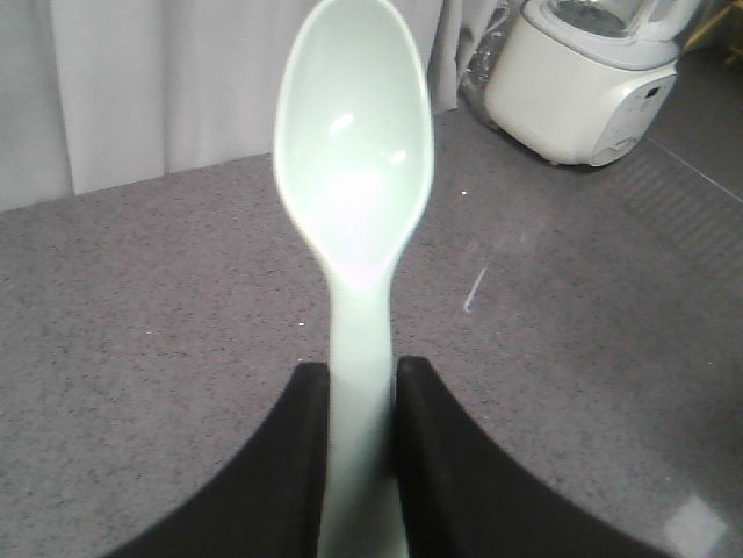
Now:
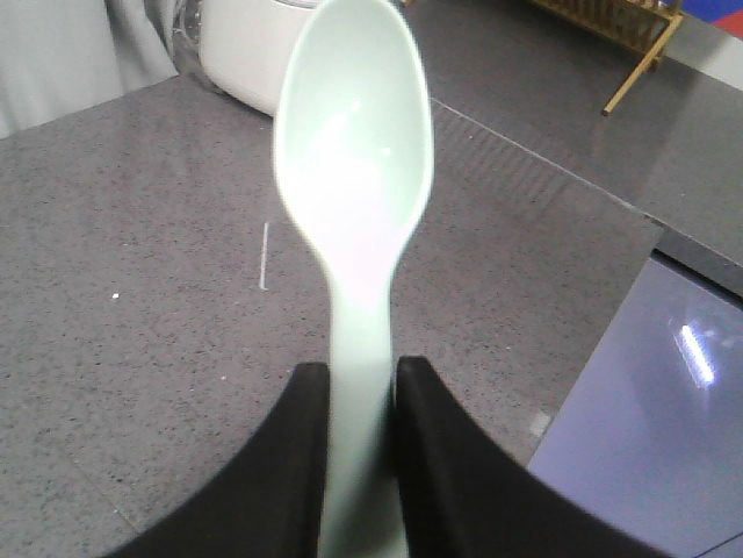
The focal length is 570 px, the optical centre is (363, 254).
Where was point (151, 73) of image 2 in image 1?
[439, 104]
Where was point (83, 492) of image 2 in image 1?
hidden
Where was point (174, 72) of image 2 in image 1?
[455, 105]
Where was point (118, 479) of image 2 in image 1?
hidden
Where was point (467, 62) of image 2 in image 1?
[721, 135]
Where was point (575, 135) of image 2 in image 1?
out of view
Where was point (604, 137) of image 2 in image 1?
out of view
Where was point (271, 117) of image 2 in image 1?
[538, 157]
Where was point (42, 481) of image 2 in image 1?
hidden
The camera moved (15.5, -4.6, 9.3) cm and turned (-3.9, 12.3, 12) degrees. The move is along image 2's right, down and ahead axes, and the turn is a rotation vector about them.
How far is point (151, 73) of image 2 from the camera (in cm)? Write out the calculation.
Same point in image 1: (439, 104)
Lens distortion: small
With the camera's turn undone = (439, 104) rotated by (3.9, -12.3, -12) degrees = (280, 62)
Parallax in x = 280 - 151 = 129 px
Pixels from centre = 280 - 363 = -83 px
Depth = (focal length * move right - pixels from centre * move ahead) / parallax = (570 * 15.5 - (-83) * 9.3) / 129 = (8835 - (-771.9)) / 129 = 9606.9 / 129 = 74.5 cm
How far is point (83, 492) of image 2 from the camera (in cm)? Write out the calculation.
Same point in image 1: hidden, so can't triangulate
Depth by eye ~ 39.6 cm
